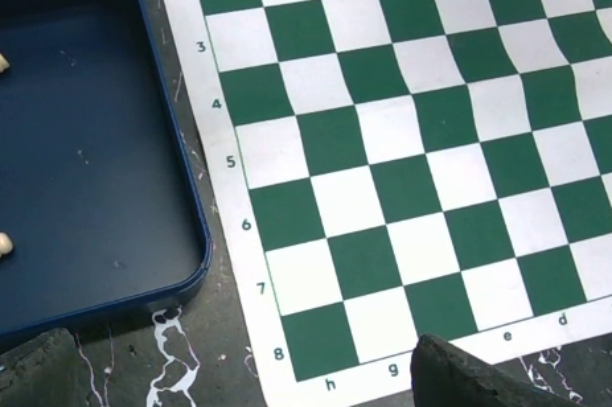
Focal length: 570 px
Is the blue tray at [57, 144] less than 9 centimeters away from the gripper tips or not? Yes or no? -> no
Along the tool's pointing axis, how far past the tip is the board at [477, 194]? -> 6.9 inches in the pointing direction.
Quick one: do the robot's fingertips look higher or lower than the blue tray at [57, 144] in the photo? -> The robot's fingertips are lower in the photo.
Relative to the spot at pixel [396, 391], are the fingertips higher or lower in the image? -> In the image, the fingertips appear higher than the spot at pixel [396, 391].
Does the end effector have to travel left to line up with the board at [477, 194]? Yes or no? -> no
